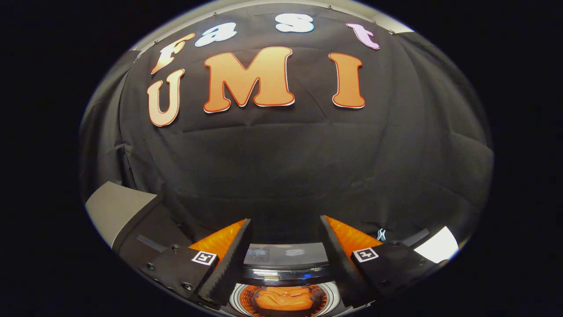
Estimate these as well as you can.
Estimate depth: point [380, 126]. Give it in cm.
about 54.3 centimetres

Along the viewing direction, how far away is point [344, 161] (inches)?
about 23.3 inches

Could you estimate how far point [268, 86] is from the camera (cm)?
about 46.2 centimetres

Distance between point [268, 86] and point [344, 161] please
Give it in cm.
about 47.0 centimetres

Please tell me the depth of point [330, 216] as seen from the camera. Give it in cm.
about 71.1 centimetres

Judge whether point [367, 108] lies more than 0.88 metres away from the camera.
no

